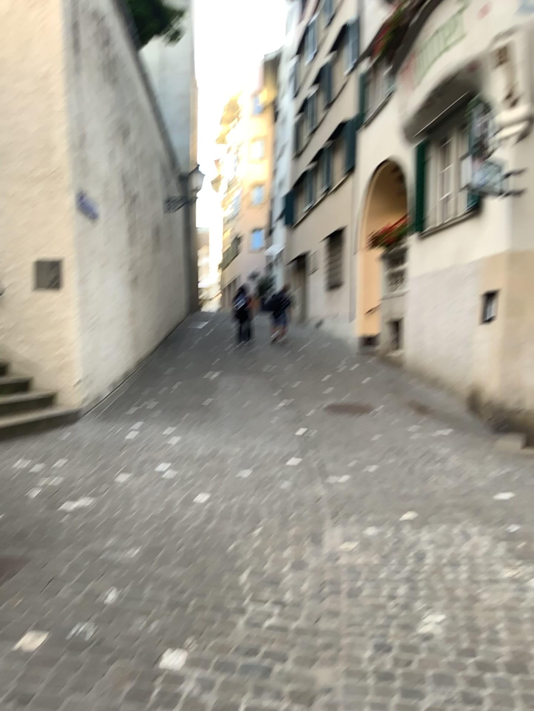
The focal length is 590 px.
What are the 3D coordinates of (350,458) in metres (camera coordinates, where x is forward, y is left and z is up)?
(4.93, -0.71, -0.92)

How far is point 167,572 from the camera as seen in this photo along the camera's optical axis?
3.03 metres

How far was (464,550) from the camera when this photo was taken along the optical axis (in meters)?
3.44

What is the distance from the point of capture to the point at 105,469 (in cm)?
490

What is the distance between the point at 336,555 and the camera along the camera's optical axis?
3373 mm

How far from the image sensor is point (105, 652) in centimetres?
230

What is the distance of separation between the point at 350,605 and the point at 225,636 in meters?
0.65

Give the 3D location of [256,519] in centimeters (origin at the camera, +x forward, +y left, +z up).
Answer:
(382, 6, -111)

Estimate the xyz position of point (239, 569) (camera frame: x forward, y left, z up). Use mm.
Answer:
(3143, 142, -1181)

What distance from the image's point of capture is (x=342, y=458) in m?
4.93

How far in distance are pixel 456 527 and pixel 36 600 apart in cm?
250

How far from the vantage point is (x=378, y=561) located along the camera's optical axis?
332 centimetres

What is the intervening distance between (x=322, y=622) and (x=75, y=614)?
1.09 m

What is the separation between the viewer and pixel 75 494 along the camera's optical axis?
13.8 ft

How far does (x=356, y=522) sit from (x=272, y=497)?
65 cm

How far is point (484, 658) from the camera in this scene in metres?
2.35
